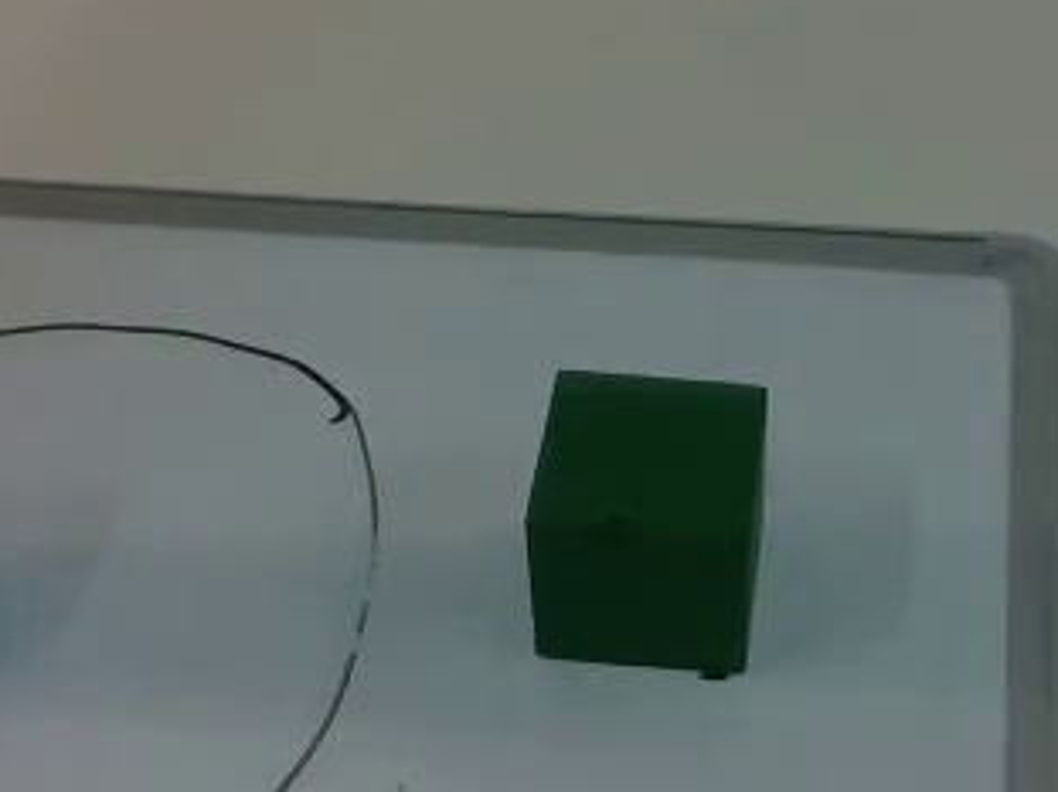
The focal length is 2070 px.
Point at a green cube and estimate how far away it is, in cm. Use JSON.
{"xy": [648, 491], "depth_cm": 45.4}
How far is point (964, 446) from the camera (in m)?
0.54
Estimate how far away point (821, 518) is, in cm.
52.0
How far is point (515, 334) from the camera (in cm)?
56.8
